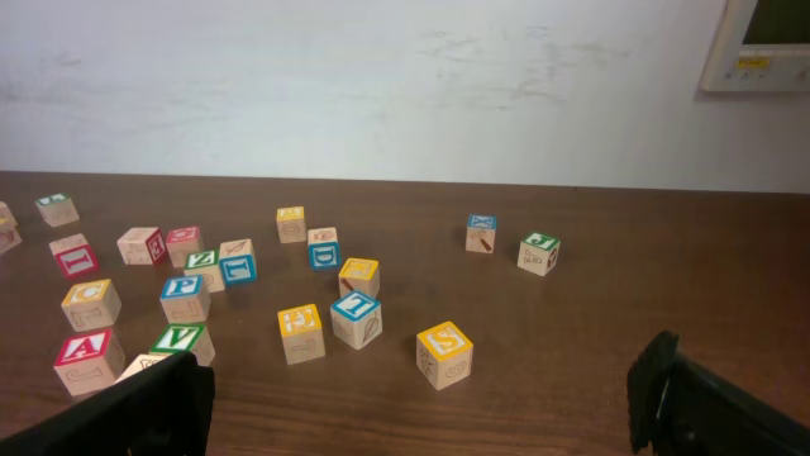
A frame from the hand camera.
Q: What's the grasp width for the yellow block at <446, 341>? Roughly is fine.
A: Approximately 1 in.
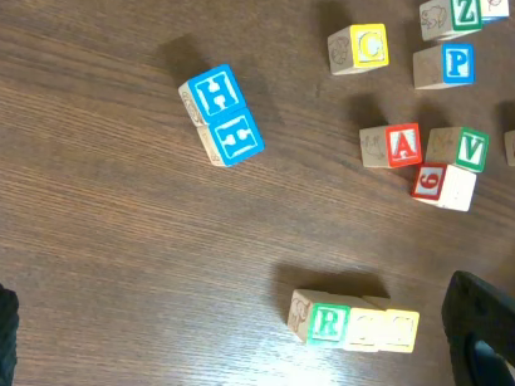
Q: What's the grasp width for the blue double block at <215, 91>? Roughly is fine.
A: Approximately 1 in.
